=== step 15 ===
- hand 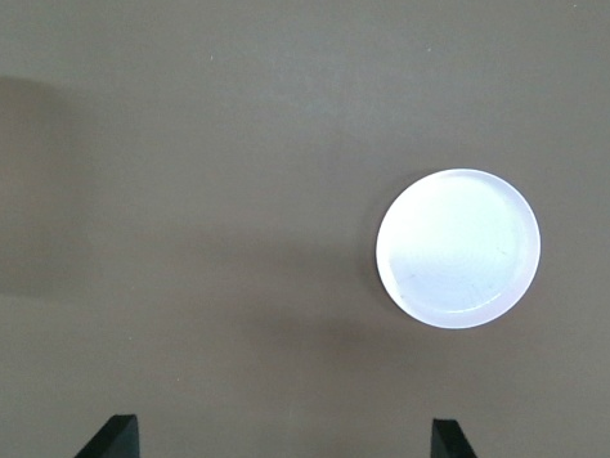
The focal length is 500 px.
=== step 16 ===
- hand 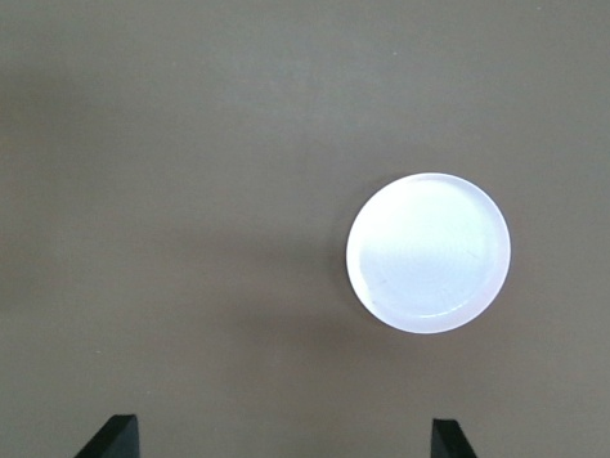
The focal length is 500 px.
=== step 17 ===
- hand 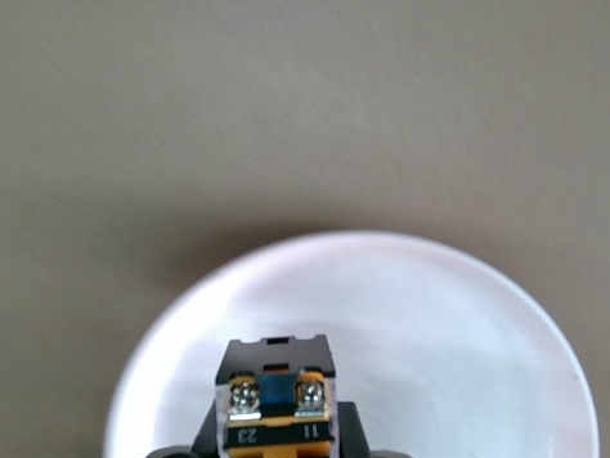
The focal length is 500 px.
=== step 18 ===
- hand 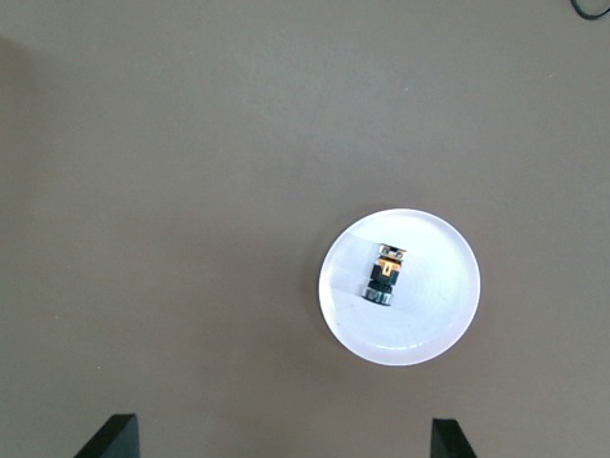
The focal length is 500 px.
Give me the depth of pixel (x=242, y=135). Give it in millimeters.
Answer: 568 mm
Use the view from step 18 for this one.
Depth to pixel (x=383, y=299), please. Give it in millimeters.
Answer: 572 mm
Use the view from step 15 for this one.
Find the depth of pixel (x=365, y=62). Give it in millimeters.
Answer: 554 mm
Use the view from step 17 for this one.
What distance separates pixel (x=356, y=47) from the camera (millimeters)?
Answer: 184 mm
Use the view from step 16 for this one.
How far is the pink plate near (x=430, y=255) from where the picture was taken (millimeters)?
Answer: 571 mm
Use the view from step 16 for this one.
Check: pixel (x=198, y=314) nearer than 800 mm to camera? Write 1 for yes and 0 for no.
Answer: 1
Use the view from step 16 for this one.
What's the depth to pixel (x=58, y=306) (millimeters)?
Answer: 594 mm
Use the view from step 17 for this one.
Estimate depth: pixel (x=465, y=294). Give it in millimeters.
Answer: 188 mm
